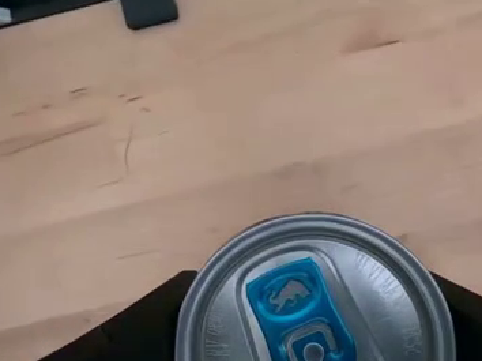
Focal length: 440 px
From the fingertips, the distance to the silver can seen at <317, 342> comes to 3.3 centimetres.
